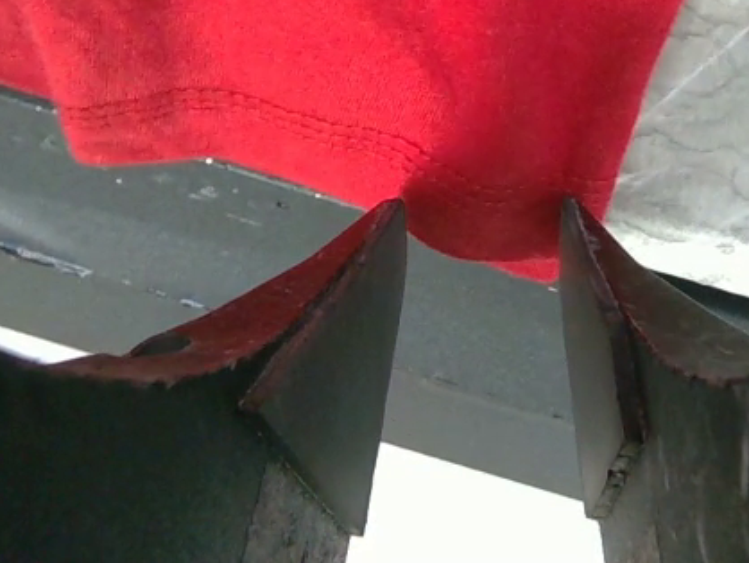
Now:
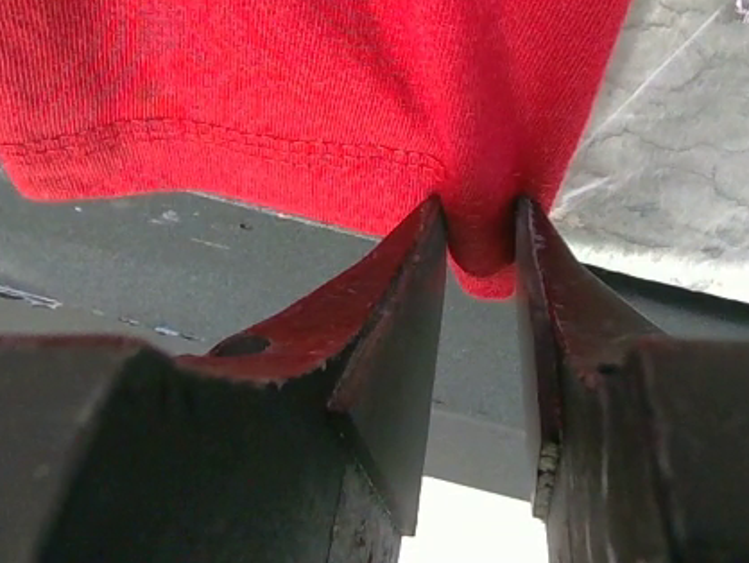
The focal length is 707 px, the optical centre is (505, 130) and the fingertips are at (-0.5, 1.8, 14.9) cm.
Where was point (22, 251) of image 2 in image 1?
[58, 220]
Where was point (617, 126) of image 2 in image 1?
[647, 126]
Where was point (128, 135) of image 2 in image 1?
[181, 103]
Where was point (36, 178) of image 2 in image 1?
[92, 142]
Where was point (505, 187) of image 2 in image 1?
[544, 182]
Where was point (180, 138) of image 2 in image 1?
[229, 110]
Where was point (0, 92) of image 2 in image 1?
[76, 59]
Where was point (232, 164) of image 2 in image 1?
[275, 141]
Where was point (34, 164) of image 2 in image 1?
[94, 128]
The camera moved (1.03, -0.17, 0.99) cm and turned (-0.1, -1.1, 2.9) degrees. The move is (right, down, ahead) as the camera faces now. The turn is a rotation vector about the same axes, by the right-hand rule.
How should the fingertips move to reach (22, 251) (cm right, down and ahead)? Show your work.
Same point in image 1: (58, 220)
Lens distortion: small
Without the rotation = (58, 220) rotated by (0.1, 1.1, -2.9) degrees = (82, 240)
Shift in x = 82 - 22 = 60 px
Pixels from centre = 82 - 505 = -423 px
Depth = (focal length * move right - pixels from centre * move ahead) / shift = (707 * 1.03 - (-423) * 0.99) / 60 = (728.21 - (-418.77)) / 60 = 1146.98 / 60 = 19.1 cm
Right of the camera ≈ -13.2 cm
Down from the camera ≈ 3.3 cm
From the fingertips = (right, down, depth) - fingertips = (-13.2, 3.3, 19.1) - (-0.5, 1.8, 14.9) = (-12.7, 1.5, 4.2) cm
Between the fingers? no
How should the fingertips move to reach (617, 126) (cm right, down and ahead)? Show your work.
Same point in image 1: (647, 126)
Lens distortion: small
Without the rotation = (647, 126) rotated by (0.1, 1.1, -2.9) degrees = (661, 117)
Shift in x = 661 - 617 = 44 px
Pixels from centre = 661 - 505 = 156 px
Depth = (focal length * move right - pixels from centre * move ahead) / shift = (707 * 1.03 - 156 * 0.99) / 44 = (728.21 - 154.44) / 44 = 573.77 / 44 = 13.0 cm
Right of the camera = (x - centre x) * depth / focal length = (617 - 505) * 13.0 / 707 = 2.1 cm
Down from the camera = (y - centre y) * depth / focal length = (126 - 130) * 13.0 / 707 = -0.1 cm
From the fingertips = (right, down, depth) - fingertips = (2.1, -0.1, 13.0) - (-0.5, 1.8, 14.9) = (2.6, -1.9, -1.9) cm
Between the fingers? no
